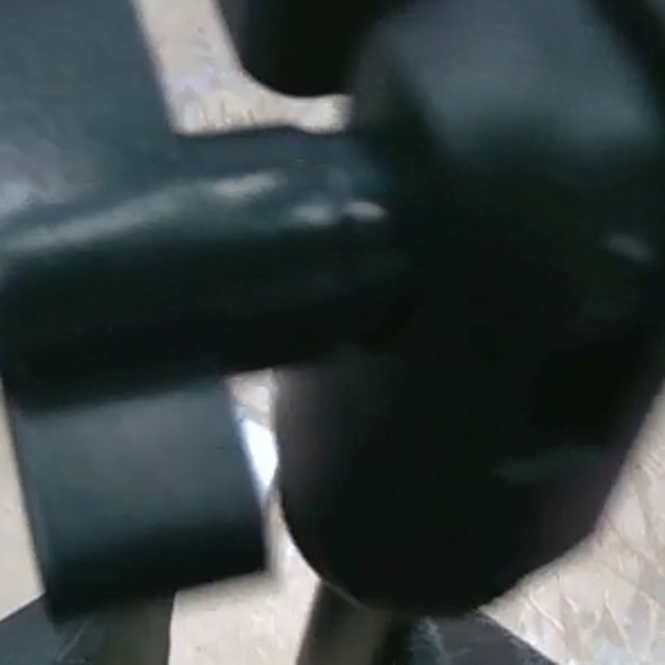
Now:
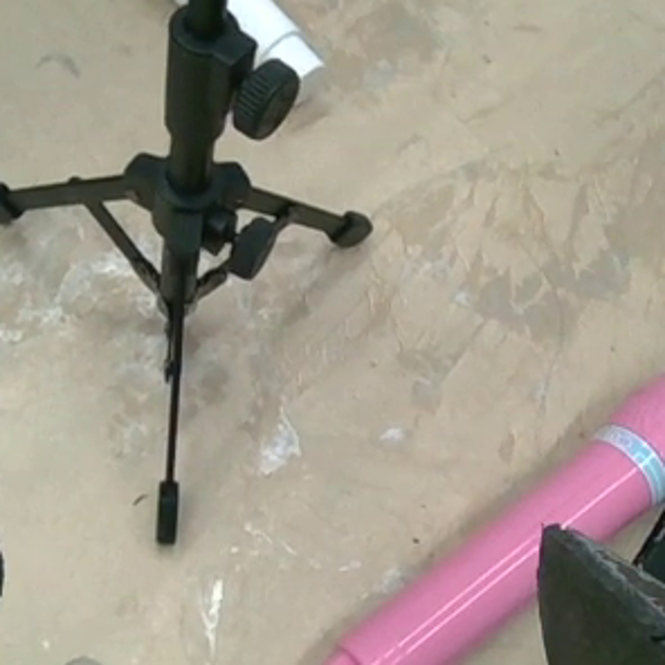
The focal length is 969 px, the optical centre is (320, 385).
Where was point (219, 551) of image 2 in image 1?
out of view
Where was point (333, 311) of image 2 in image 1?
out of view
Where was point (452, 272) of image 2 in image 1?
[547, 643]
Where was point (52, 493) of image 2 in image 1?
out of view
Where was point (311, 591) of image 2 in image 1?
out of view
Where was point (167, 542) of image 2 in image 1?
out of view
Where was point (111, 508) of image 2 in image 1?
out of view
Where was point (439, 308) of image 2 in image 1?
out of view
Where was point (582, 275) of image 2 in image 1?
out of view
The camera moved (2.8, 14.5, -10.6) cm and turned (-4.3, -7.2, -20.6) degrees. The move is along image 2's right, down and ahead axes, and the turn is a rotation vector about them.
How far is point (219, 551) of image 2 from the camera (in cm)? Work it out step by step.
Match in image 1: out of view, so can't triangulate
Depth by eye ≈ 36.4 cm
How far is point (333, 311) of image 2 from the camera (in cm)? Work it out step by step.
Match in image 1: out of view, so can't triangulate
Depth by eye ≈ 41.6 cm
